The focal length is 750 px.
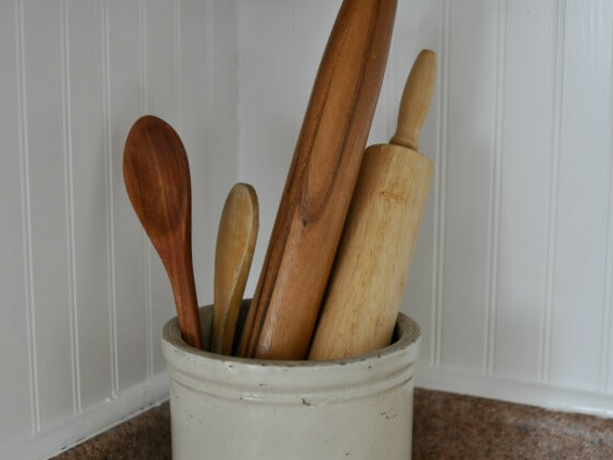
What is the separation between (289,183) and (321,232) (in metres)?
0.04

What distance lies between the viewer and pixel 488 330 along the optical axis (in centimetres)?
58

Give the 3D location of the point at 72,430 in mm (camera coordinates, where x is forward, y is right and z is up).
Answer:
(502, -156, -134)

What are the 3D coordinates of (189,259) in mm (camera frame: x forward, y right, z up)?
(491, -77, -20)

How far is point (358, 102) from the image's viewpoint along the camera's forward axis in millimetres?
452

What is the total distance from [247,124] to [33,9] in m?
0.24

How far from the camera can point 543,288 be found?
0.56 metres

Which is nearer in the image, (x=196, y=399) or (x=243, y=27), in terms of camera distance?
(x=196, y=399)

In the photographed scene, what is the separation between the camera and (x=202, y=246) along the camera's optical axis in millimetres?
633

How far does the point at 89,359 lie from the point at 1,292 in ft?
0.32

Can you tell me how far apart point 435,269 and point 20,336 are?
0.31 metres

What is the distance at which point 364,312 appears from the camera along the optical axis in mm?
462

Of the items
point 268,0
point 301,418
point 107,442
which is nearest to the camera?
point 301,418

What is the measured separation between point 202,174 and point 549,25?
0.29 metres

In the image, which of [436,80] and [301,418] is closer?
[301,418]

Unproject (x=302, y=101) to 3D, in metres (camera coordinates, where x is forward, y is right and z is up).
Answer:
(0.63, 0.00, 0.11)

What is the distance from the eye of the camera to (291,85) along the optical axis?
634mm

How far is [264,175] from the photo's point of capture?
2.15ft

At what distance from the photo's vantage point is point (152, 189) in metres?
0.48

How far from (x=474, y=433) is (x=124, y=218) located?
1.03ft

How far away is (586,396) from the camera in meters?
0.55

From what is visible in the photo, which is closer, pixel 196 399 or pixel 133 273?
pixel 196 399

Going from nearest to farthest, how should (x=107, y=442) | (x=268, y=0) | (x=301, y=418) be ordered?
(x=301, y=418), (x=107, y=442), (x=268, y=0)
